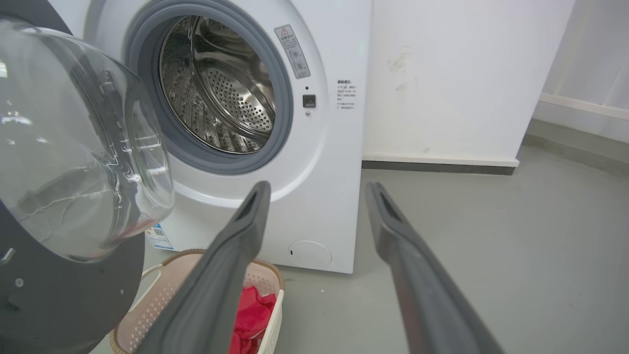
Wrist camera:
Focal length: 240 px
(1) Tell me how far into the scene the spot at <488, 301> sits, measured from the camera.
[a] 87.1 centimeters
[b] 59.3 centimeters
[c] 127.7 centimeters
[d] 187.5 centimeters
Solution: [b] 59.3 centimeters
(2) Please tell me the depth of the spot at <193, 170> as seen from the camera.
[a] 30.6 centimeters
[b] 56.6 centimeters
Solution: [b] 56.6 centimeters
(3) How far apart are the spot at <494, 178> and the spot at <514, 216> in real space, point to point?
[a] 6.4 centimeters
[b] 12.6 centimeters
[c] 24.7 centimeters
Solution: [c] 24.7 centimeters
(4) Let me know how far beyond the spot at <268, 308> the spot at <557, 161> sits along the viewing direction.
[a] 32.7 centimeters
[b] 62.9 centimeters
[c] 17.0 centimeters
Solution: [b] 62.9 centimeters
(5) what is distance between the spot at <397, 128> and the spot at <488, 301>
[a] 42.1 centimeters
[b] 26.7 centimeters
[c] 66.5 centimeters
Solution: [c] 66.5 centimeters
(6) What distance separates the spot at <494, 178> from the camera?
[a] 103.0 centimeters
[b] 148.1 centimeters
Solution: [a] 103.0 centimeters
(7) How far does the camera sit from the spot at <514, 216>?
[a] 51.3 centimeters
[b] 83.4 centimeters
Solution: [b] 83.4 centimeters
